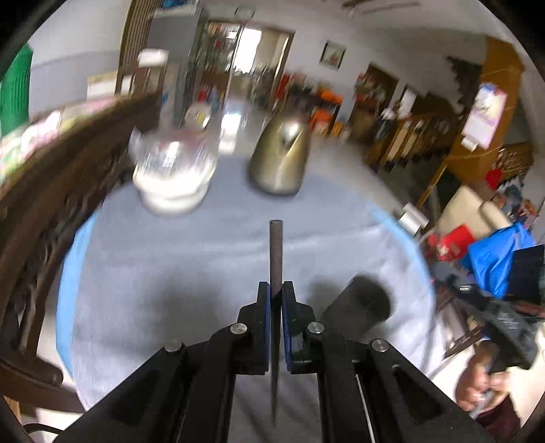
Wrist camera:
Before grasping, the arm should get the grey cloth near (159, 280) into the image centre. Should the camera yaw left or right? left
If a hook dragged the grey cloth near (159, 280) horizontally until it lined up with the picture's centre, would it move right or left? right
